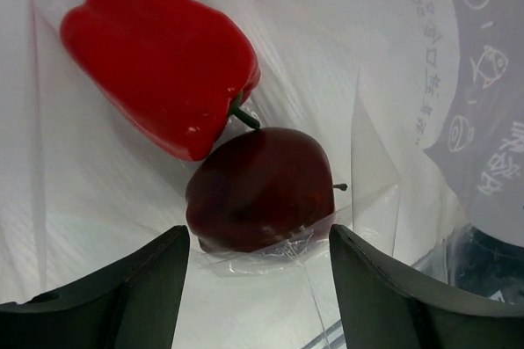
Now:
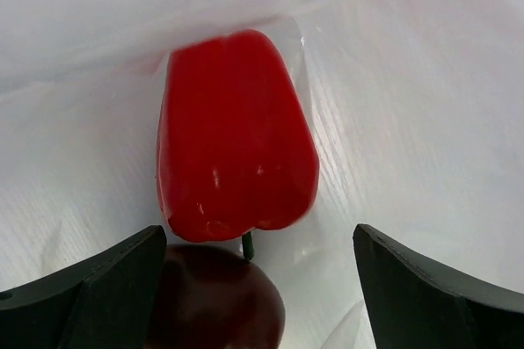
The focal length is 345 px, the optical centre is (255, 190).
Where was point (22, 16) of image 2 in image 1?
out of view
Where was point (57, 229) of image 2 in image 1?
[38, 152]
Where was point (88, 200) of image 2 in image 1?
[62, 121]
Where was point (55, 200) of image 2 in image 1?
[31, 125]
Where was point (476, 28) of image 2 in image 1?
out of view
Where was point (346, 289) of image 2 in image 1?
hidden
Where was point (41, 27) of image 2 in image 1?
out of view
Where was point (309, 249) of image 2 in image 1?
hidden
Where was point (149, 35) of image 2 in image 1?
out of view
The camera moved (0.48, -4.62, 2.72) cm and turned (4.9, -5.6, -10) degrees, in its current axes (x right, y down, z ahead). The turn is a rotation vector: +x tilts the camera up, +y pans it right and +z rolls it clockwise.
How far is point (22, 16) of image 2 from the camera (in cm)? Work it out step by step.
In image 1: out of view, so can't triangulate
Depth ≈ 16.2 cm
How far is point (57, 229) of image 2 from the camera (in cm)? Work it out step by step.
In image 1: (38, 152)
Lens distortion: small
Without the rotation = (38, 152) rotated by (-4.9, 5.6, 10) degrees = (91, 151)
Disparity in y = 151 - 229 = -78 px
Pixels from centre = 151 - 190 = -39 px
Depth = (focal length * move down - pixels from centre * move ahead) / disparity = (345 * (-4.62) - (-39) * 2.72) / (-78) = (-1593.9 - (-106.08)) / (-78) = -1487.82 / (-78) = 19.1 cm
